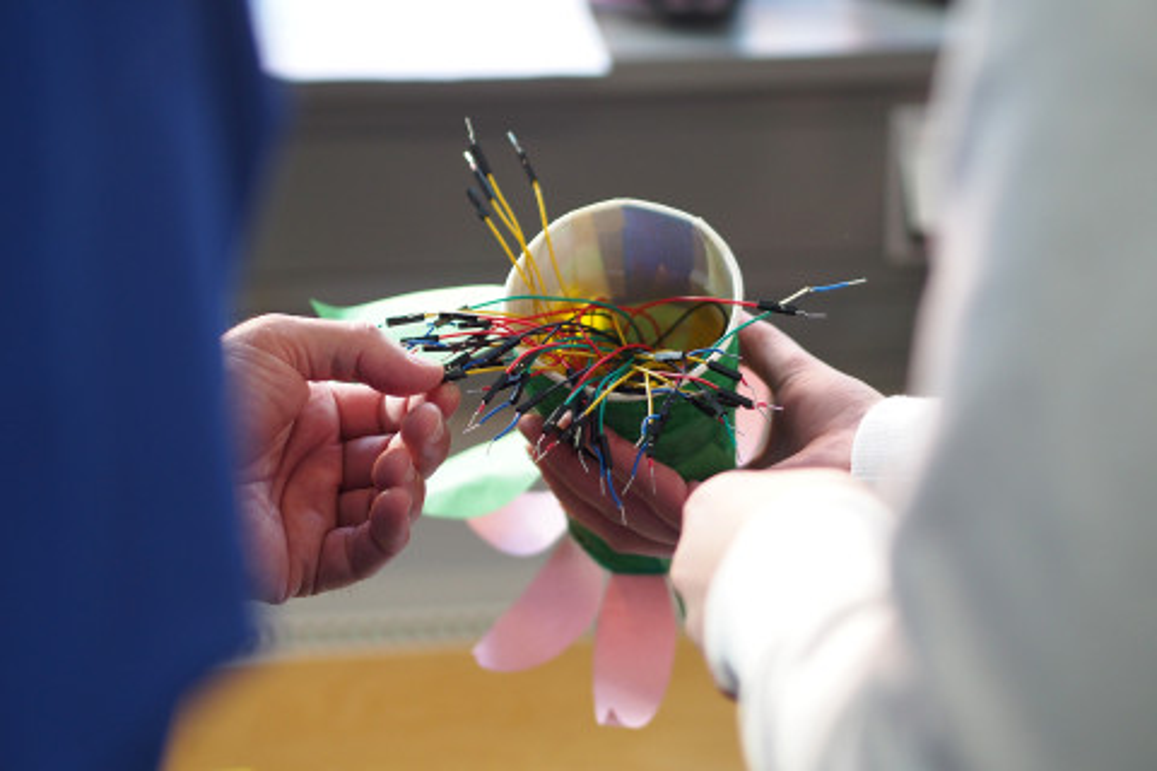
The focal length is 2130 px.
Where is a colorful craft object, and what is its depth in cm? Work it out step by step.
Position in the image: (586, 377)
Endpoints: (591, 208), (596, 719)
Span in pixels = sqrt((596 - 591)^2 + (719 - 208)^2) = 511 px
Actual span ≈ 19.6 cm
Depth = focal length * actual span / span in pixels = 2130 * 19.6 / 511 = 81.7 cm
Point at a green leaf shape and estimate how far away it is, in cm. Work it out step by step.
Position in the image: (410, 307)
Endpoints: (314, 312), (504, 292)
Span in pixels = sqrt((504 - 314)^2 + (312 - 292)^2) = 191 px
Actual span ≈ 8.0 cm
Depth = focal length * actual span / span in pixels = 2130 * 8.0 / 191 = 89.2 cm
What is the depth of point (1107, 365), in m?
0.52
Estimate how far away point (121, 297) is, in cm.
55.0
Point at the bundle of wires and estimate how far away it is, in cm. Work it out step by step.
Position in the image: (589, 343)
Endpoints: (391, 319), (767, 405)
Span in pixels = sqrt((767 - 391)^2 + (405 - 319)^2) = 386 px
Actual span ≈ 14.4 cm
Depth = focal length * actual span / span in pixels = 2130 * 14.4 / 386 = 79.5 cm
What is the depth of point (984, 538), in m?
0.53
